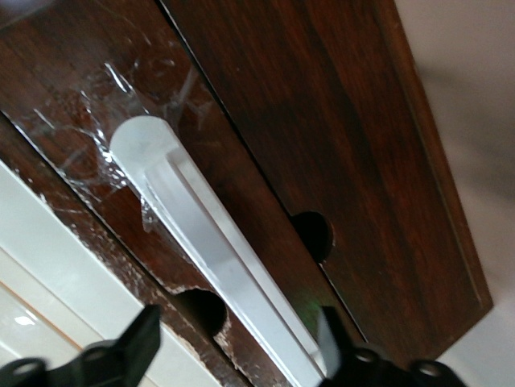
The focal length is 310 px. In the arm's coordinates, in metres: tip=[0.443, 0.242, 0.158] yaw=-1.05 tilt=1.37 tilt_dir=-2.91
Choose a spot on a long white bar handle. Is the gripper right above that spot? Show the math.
Long white bar handle: at (202, 234)
Going straight down, the gripper lands at: (468, 122)
Gap right in the picture ≈ -0.037 m
Gap up in the picture ≈ 0.006 m, ignoring height (the point only appears below the landing spot because of the viewpoint)
Picture right, in the arm's axes = (cos(yaw), sin(yaw)) = (cos(-1.05), sin(-1.05)) = (0.498, -0.867)
Picture up, in the arm's axes = (-sin(yaw), cos(yaw)) = (0.867, 0.498)
Move = gap right × picture right + gap up × picture up = -0.037 × (0.498, -0.867) + 0.006 × (0.867, 0.498) = (-0.013, 0.035) m
New position = tip + move = (0.443, 0.242) + (-0.013, 0.035) = (0.430, 0.277) m
Distance to move = √((-0.013)² + 0.035²) = 0.037 m
Lined up (within 0.02 m)? 0.037 ≥ 0.02, so no
